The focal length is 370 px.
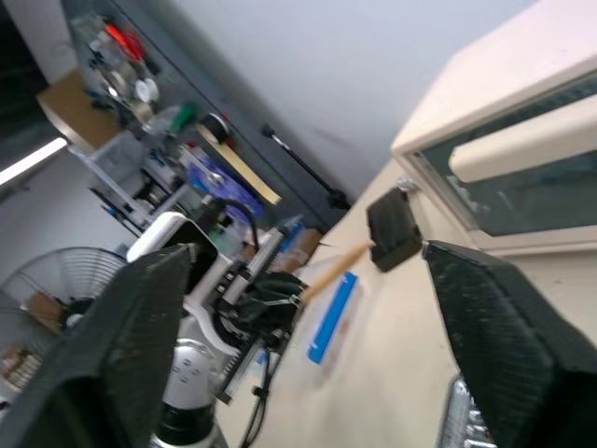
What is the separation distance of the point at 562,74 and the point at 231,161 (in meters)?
1.107

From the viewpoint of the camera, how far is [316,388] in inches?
19.78

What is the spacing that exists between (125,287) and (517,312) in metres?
0.073

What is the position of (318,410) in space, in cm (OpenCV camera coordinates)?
(3.4, 24.0, 46.9)

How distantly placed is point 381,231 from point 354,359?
0.758 feet

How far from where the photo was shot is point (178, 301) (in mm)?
93

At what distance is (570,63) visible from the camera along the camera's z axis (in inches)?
9.22

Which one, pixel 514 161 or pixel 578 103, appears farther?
pixel 514 161

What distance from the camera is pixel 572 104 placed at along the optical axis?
24.1 centimetres

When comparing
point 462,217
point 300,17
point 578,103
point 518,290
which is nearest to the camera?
point 518,290

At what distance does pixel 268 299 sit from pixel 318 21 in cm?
81.8

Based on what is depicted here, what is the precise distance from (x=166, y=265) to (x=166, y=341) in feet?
0.056

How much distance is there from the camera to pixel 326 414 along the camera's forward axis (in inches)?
17.86

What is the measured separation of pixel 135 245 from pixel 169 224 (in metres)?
0.028

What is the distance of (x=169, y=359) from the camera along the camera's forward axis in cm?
8.4

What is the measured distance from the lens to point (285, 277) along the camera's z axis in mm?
289

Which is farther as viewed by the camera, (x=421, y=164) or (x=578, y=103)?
(x=421, y=164)

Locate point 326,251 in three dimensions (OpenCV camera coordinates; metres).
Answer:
(0.076, 0.064, 0.834)

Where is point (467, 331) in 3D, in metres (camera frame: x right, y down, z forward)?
(0.038, 0.023, 0.079)

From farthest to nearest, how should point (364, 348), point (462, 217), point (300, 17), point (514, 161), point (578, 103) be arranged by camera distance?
point (300, 17) > point (364, 348) > point (462, 217) > point (514, 161) > point (578, 103)

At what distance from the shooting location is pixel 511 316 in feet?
0.212

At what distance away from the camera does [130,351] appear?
0.205 ft

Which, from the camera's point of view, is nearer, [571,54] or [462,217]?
[571,54]
